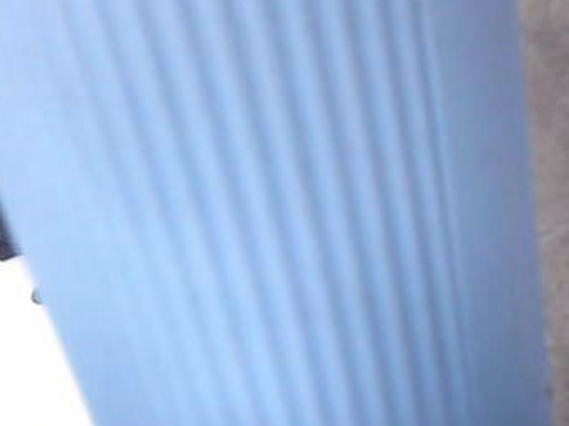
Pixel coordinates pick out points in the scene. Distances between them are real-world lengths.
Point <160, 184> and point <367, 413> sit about 35 millimetres from each other.
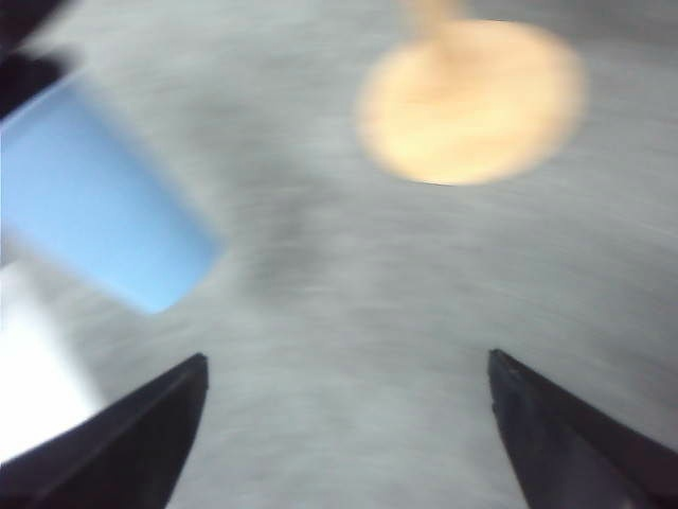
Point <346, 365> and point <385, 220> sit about 108 millimetres from each other.
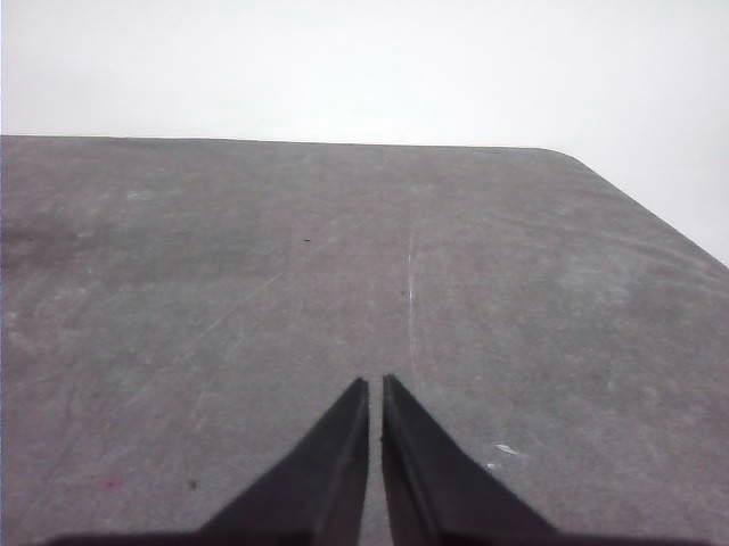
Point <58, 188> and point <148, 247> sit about 170 millimetres from each other.
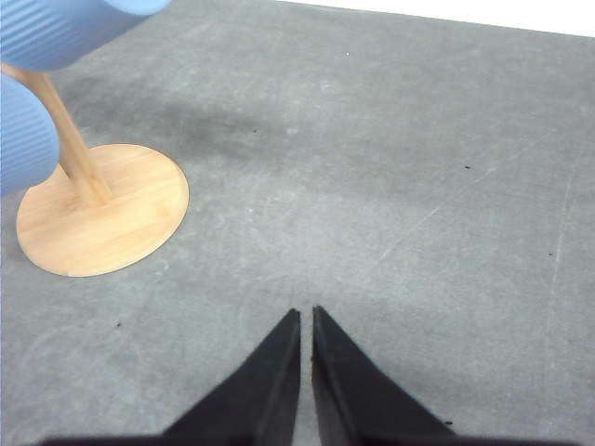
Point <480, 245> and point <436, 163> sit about 102 millimetres from each other.
